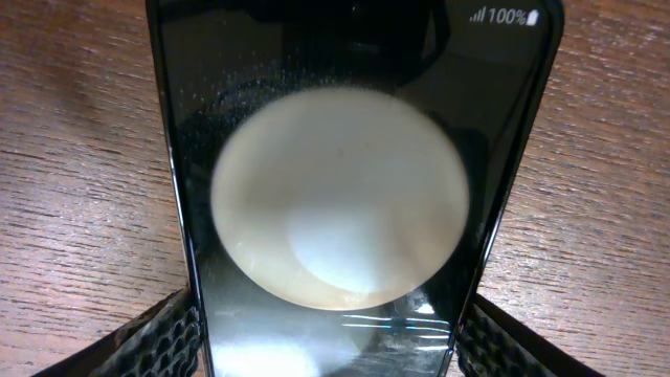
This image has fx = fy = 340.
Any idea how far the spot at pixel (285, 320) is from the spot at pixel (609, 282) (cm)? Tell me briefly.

The distance from the spot at pixel (285, 320) to the spot at pixel (609, 282) is 9 centimetres.

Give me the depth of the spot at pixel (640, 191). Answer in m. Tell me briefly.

Seen from the camera, the spot at pixel (640, 191) lies at a depth of 0.08 metres.

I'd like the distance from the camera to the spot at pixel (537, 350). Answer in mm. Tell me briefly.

The estimated depth of the spot at pixel (537, 350) from the camera is 64 millimetres.

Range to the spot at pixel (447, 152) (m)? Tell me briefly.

Relative to the camera, the spot at pixel (447, 152) sits at a depth of 0.07 metres.

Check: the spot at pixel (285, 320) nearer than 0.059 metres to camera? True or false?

false

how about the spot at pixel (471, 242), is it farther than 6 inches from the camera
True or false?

false

